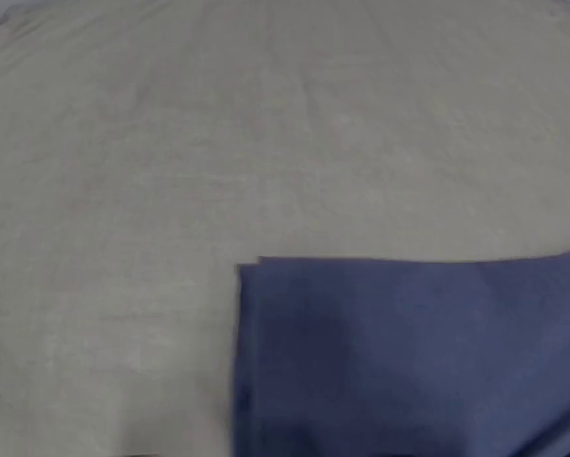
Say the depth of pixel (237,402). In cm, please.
13.0 cm.
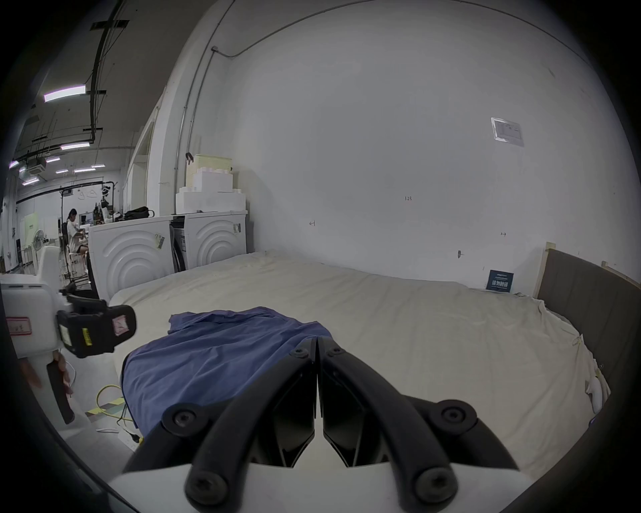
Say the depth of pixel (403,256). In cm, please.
106.2 cm.
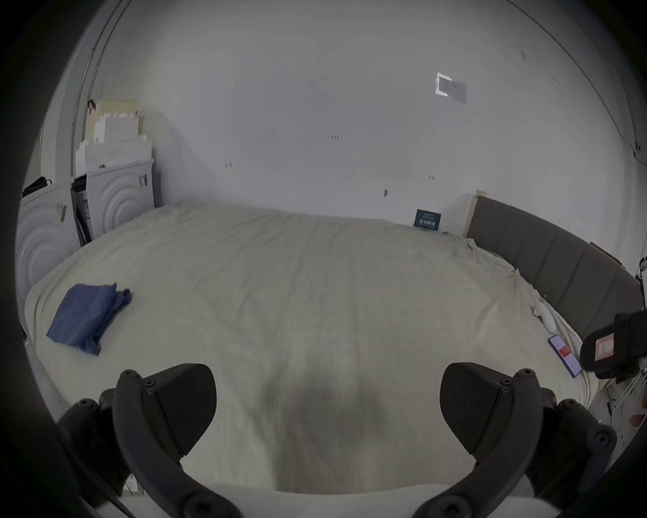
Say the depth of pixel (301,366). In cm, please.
28.9 cm.
